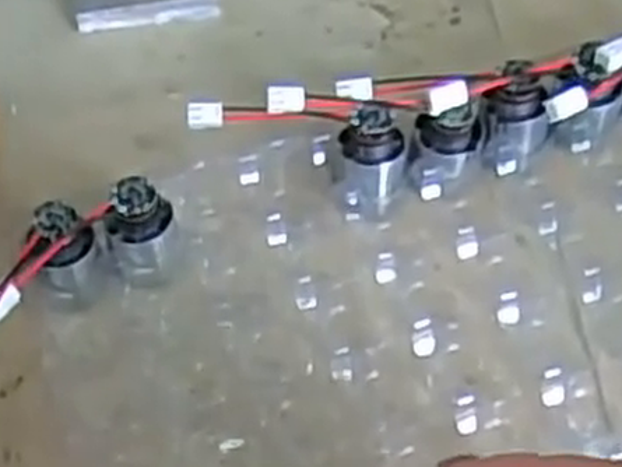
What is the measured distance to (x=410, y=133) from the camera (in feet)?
1.459

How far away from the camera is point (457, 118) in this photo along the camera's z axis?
436 mm

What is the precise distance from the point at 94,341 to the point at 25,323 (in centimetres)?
2.8

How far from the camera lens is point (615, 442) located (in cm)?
39.0

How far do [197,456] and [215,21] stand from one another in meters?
0.237

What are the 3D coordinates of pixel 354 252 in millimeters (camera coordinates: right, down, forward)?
(17, 8, 431)

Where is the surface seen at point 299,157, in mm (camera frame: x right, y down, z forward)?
(-5, -32, 452)

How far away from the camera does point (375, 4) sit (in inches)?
21.07

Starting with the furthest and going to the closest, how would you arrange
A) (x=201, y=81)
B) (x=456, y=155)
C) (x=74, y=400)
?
(x=201, y=81) → (x=456, y=155) → (x=74, y=400)

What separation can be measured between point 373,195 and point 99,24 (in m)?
0.171

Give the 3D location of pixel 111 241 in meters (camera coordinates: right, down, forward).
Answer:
(-0.079, 0.003, 0.413)

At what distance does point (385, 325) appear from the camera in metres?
0.419

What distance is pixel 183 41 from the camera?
517 mm

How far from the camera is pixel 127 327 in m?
0.401

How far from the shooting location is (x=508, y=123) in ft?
1.482

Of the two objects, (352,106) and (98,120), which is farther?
(98,120)

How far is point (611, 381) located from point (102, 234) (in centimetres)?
20.1

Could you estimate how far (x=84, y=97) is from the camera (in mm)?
492

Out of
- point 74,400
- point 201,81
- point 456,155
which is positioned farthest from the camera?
point 201,81

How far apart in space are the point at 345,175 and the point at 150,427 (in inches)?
5.31

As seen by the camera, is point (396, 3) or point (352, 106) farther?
point (396, 3)

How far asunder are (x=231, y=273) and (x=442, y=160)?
9.8 cm
